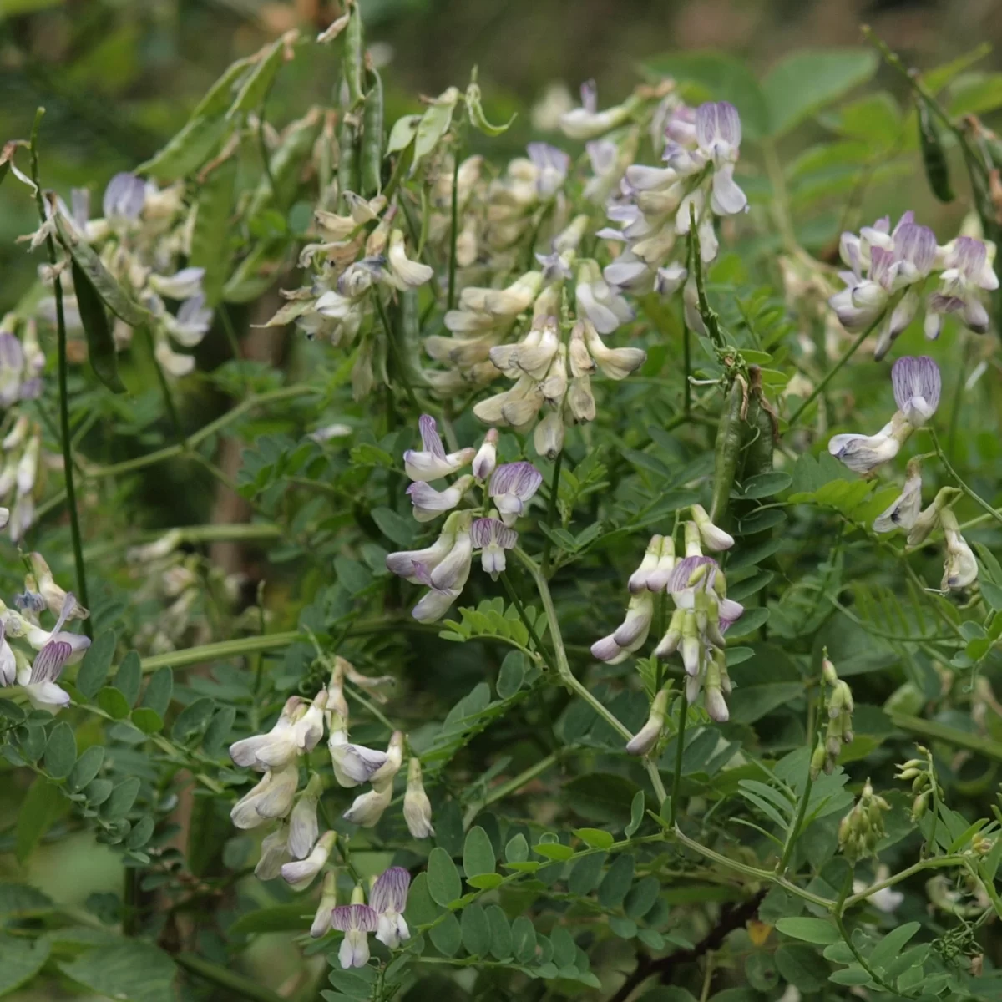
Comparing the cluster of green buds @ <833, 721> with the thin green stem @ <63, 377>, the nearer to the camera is the cluster of green buds.
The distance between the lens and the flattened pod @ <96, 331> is 15 inches.
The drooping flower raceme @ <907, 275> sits 14 inches from the camera.
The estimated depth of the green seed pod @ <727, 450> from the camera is 13 inches.
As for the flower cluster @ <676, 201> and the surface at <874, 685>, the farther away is the surface at <874, 685>.
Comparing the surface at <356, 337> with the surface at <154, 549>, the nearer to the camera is the surface at <356, 337>.
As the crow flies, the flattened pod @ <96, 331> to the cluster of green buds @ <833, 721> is 6 inches.
